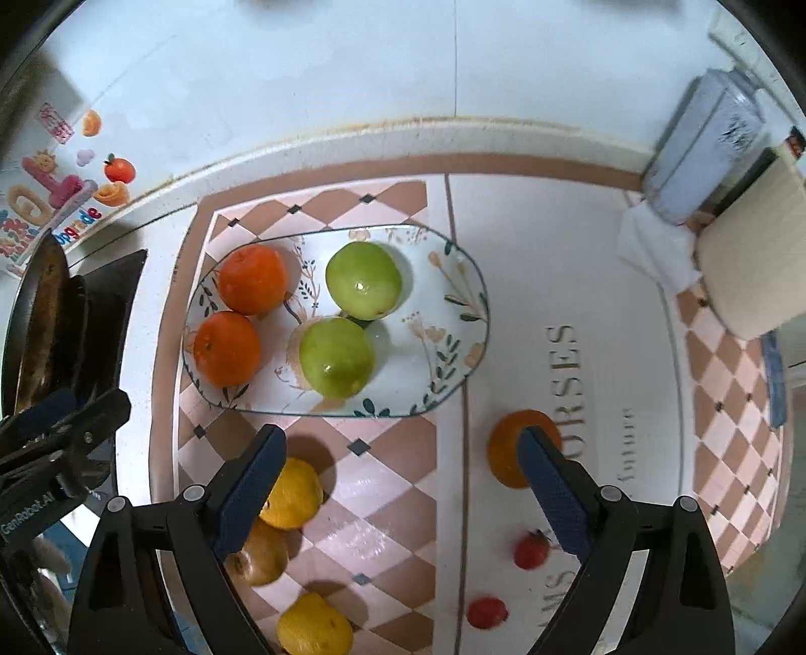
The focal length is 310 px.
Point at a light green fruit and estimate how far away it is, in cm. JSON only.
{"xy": [362, 276], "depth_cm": 21.2}
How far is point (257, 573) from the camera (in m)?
0.164
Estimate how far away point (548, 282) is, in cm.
25.3
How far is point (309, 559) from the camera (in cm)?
21.0
